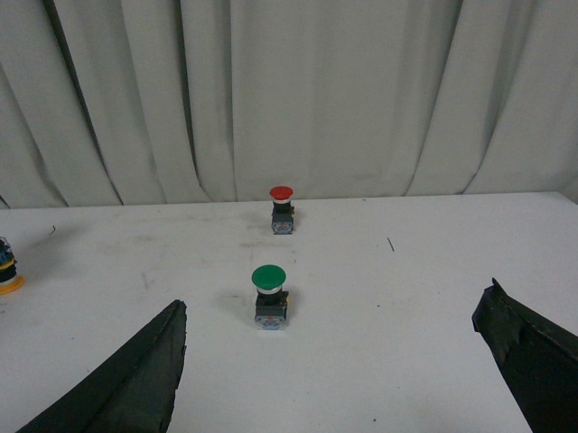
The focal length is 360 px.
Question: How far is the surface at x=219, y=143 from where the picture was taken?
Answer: 24.6 inches

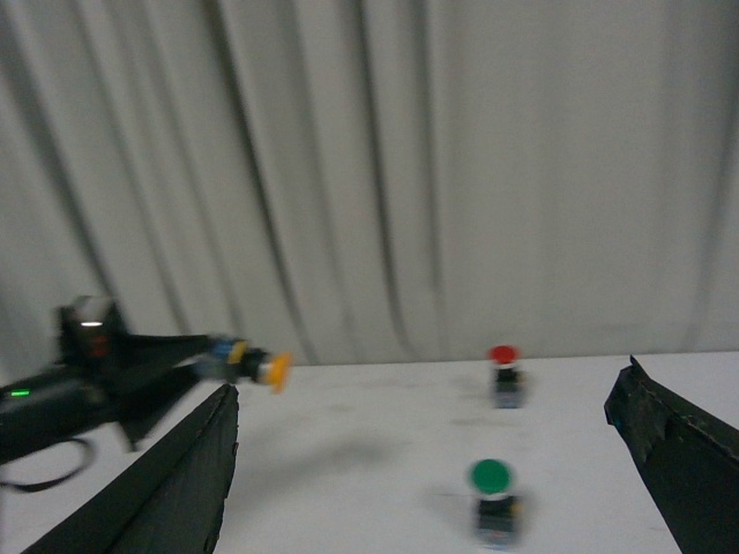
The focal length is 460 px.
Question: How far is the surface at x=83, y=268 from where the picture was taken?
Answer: 30.5 inches

